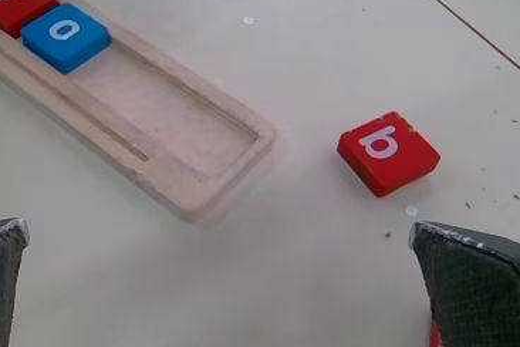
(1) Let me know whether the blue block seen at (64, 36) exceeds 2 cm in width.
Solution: yep
